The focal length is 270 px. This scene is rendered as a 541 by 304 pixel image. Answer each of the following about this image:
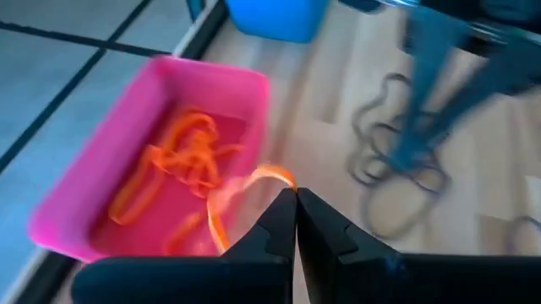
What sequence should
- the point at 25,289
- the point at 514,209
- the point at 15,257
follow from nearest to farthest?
the point at 25,289 → the point at 514,209 → the point at 15,257

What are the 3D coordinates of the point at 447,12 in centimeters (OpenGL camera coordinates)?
(8.0, 6.5, -12.3)

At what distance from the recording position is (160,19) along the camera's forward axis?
1837 millimetres

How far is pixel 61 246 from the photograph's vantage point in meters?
0.181

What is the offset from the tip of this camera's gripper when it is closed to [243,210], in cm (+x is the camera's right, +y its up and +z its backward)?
(-3.6, -3.2, -14.0)

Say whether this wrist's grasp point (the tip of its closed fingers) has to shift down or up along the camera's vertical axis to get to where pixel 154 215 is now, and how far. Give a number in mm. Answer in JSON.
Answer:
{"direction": "down", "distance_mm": 37}

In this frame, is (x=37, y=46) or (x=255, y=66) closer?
(x=255, y=66)

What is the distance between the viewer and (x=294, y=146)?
280 mm

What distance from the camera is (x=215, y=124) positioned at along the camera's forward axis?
29.3cm

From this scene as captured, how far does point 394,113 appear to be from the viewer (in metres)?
0.291

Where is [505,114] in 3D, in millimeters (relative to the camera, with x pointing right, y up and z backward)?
(243, 42, -282)

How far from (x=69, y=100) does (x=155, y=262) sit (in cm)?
188.2

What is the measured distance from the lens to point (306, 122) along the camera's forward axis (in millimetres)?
294

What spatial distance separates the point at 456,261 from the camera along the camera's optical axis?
3.5 cm

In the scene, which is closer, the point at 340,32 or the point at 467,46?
the point at 467,46

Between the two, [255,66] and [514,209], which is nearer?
[514,209]

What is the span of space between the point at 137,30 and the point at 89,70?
41.1cm

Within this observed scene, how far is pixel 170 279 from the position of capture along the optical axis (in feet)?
0.116

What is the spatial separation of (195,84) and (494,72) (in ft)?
0.787

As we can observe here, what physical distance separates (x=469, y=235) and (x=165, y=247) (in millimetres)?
256

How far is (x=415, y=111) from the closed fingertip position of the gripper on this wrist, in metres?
0.083

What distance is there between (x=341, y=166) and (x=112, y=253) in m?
0.219

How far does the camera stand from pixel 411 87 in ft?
0.461

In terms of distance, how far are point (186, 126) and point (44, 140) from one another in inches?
60.58

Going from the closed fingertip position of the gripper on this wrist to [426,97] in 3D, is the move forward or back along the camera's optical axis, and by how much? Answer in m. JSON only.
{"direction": "forward", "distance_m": 0.028}

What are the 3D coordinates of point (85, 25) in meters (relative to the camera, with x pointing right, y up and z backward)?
(-1.281, 0.887, -1.861)

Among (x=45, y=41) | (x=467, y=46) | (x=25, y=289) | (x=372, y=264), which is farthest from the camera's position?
(x=45, y=41)
